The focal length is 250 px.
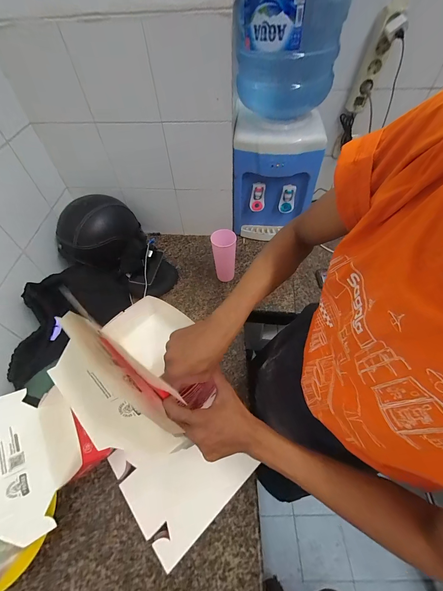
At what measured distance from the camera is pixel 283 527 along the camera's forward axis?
110.9 cm

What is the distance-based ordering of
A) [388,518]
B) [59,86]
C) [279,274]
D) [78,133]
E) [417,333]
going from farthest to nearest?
[78,133] → [59,86] → [279,274] → [388,518] → [417,333]

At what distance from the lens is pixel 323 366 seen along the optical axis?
0.361 metres

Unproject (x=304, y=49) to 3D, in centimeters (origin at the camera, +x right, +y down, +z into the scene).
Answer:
(19.1, -56.9, 57.2)

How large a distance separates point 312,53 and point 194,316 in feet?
2.416

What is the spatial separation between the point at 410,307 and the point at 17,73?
90.3 cm

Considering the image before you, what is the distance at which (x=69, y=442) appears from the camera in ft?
1.833

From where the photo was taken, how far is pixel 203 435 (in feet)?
1.241

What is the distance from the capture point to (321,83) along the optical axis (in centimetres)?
64.7

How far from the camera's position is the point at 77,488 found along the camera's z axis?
20.79 inches

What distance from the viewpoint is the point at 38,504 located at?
1.528ft

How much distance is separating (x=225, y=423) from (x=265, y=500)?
43.89 inches

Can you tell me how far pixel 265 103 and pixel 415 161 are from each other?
0.621m

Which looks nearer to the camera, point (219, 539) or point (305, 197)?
point (219, 539)

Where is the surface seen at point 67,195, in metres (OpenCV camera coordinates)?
(-0.519, -0.335, 0.832)

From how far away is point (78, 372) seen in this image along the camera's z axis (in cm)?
39.7

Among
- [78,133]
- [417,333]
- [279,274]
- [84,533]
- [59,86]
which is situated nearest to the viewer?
[417,333]

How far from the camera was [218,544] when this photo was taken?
468mm

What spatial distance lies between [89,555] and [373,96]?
135.4cm

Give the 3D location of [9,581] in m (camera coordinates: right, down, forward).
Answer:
(-0.365, 0.493, 0.426)

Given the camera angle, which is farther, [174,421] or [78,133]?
[78,133]

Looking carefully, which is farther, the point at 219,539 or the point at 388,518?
the point at 219,539

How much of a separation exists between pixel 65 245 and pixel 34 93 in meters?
0.378
